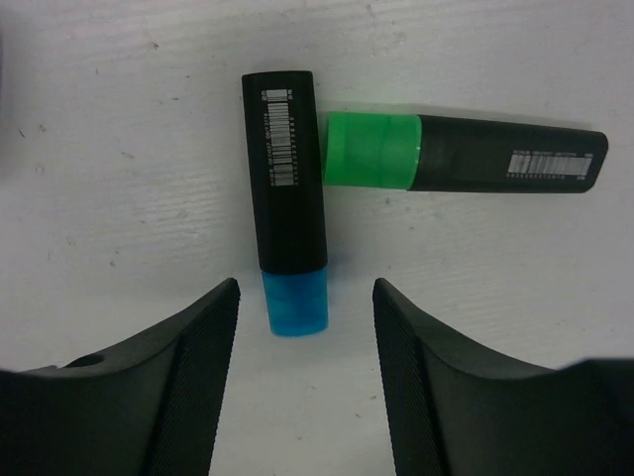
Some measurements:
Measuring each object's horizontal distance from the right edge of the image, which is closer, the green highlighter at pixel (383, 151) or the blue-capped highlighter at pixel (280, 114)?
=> the green highlighter
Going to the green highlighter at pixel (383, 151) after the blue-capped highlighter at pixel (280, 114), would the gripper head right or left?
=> right
